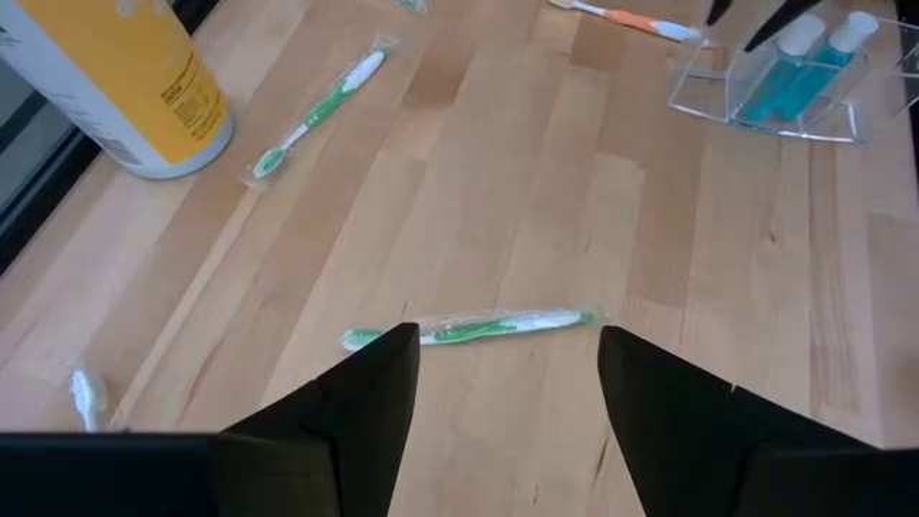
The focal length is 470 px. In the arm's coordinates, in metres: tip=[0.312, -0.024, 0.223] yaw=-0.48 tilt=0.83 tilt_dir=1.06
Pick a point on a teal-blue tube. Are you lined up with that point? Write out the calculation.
Teal-blue tube: pixel (819, 76)
Spot straight below the gripper: (467, 448)
Error right in the picture ≈ 0.297 m
Error up in the picture ≈ 0.287 m
Picture right, in the arm's axes = (cos(yaw), sin(yaw)) = (cos(-0.48), sin(-0.48)) = (0.887, -0.462)
Picture up, in the arm's axes = (-sin(yaw), cos(yaw)) = (0.462, 0.887)
Move = error right * picture right + error up * picture up = 0.297 * (0.887, -0.462) + 0.287 * (0.462, 0.887) = (0.396, 0.117) m
Goal = tip + move = (0.312, -0.024) + (0.396, 0.117) = (0.708, 0.093) m
Distance to move = sqrt(0.396^2 + 0.117^2) = 0.413 m
Lined up (within 0.02 m)? 0.413 >= 0.02, so no
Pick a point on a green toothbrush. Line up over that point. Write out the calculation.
Green toothbrush: pixel (349, 84)
Spot straight below the gripper: (467, 448)
Error right in the picture ≈ -0.114 m
Error up in the picture ≈ 0.324 m
Picture right, in the arm's axes = (cos(yaw), sin(yaw)) = (cos(-0.48), sin(-0.48)) = (0.887, -0.462)
Picture up, in the arm's axes = (-sin(yaw), cos(yaw)) = (0.462, 0.887)
Move = error right * picture right + error up * picture up = -0.114 * (0.887, -0.462) + 0.324 * (0.462, 0.887) = (0.049, 0.340) m
Goal = tip + move = (0.312, -0.024) + (0.049, 0.340) = (0.361, 0.316) m
Distance to move = sqrt(0.049^2 + 0.340^2) = 0.344 m
Lined up to begin with (within 0.02 m)? 0.344 >= 0.02, so no
